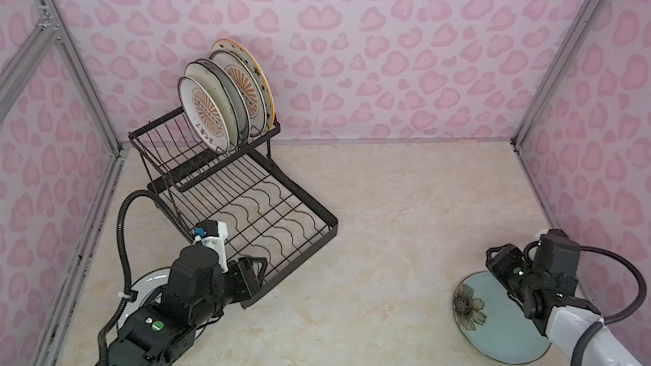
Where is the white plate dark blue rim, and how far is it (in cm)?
(233, 89), 82.3 cm
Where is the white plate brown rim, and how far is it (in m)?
(198, 71), 0.835 m
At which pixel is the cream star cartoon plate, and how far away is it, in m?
(219, 46), 0.901 m
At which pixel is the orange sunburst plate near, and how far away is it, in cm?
(201, 114), 95.9 cm
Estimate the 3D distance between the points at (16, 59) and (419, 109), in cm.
96.1
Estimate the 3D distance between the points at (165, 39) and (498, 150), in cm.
95.6
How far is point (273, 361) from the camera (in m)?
0.851
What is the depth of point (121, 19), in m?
0.979
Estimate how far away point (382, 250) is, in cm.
101.2
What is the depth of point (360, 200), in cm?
109.6
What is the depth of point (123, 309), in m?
0.635
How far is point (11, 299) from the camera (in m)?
0.841
